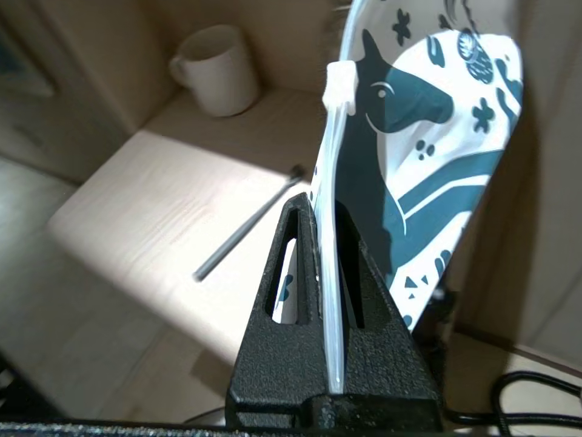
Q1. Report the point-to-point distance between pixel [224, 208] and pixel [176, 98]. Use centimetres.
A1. It's about 27.5 cm.

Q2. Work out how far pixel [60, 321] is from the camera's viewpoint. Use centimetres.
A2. Close to 138.5 cm.

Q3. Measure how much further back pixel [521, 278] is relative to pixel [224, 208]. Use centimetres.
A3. Estimated 22.1 cm.

